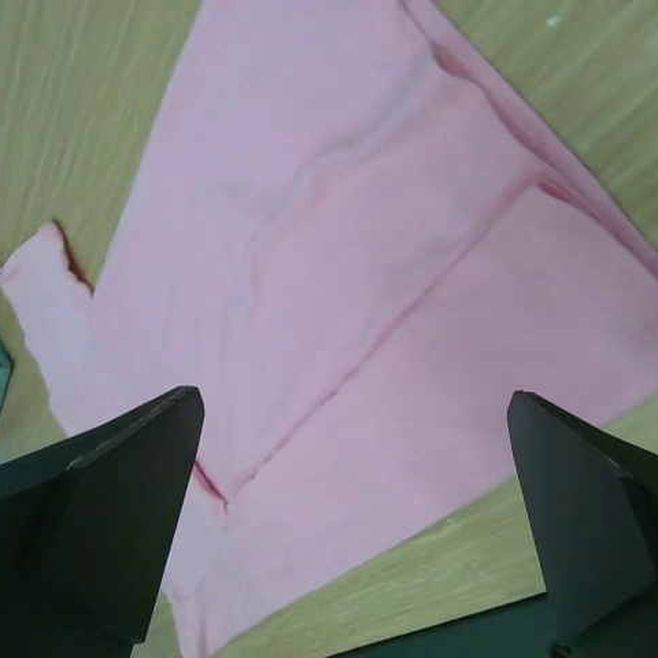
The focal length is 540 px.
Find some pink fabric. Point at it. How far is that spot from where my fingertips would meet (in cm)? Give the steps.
Where the fingertips would meet: pixel (351, 393), depth: about 14.9 cm
Pink fabric: pixel (361, 250), depth: about 32.6 cm
Forward = object depth - fingertip depth = 32.6 - 14.9 = 17.7 cm
Right of the fingertips: about 0.3 cm
Down from the fingertips: about -6.5 cm
Distance = sqrt(forward^2 + right^2 + down^2) = sqrt(17.7^2 + 0.3^2 + (-6.5)^2) = 18.9 cm
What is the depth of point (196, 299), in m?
0.43
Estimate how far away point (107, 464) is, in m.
0.09
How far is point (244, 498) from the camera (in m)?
0.48
